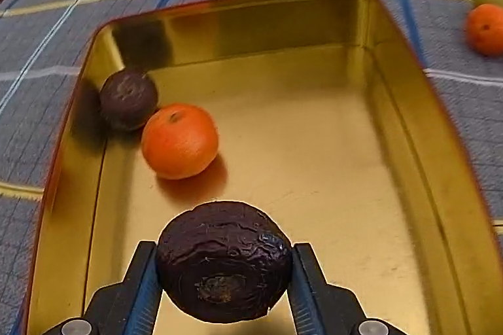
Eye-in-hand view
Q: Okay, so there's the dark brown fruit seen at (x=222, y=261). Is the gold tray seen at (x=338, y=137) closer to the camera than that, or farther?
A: Farther
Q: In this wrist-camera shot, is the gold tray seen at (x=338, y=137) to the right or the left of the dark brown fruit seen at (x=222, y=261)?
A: Right
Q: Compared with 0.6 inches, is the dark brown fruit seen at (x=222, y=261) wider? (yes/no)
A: Yes
